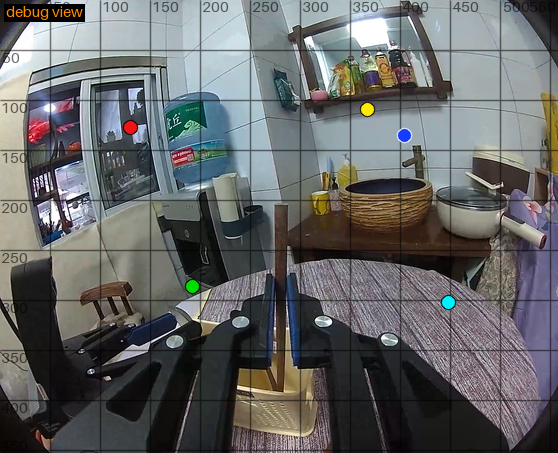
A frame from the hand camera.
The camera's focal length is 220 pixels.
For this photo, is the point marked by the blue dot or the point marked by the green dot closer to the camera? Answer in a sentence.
In the depth comparison of the point marked by the blue dot and the point marked by the green dot, the closer one is the point marked by the blue dot.
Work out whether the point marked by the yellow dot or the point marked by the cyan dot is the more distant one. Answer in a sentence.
Measured from the camera, the farther of the point marked by the yellow dot and the point marked by the cyan dot is the point marked by the yellow dot.
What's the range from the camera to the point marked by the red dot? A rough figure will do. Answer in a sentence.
The distance from the camera to the point marked by the red dot is 81 centimeters.
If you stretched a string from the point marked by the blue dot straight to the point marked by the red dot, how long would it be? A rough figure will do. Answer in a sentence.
The distance from the point marked by the blue dot to the point marked by the red dot is 135 centimeters.
